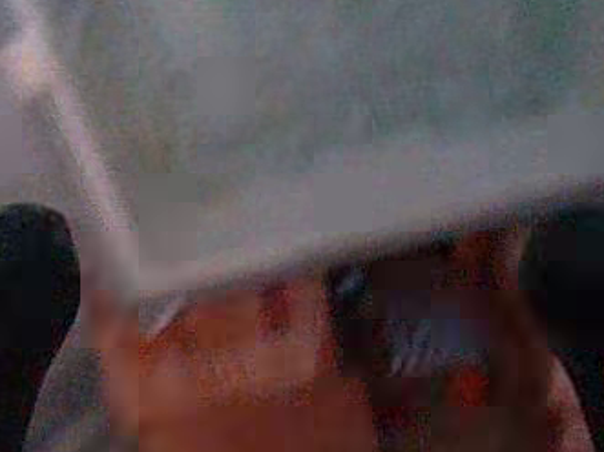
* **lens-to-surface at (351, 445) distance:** 59.0 cm.
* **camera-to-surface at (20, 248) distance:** 8.5 cm.
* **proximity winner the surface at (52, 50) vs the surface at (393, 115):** The surface at (52, 50).
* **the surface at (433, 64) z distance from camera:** 50.4 cm.
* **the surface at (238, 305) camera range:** 54.9 cm.
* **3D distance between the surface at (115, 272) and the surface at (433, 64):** 26.0 cm.
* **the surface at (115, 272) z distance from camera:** 51.2 cm.
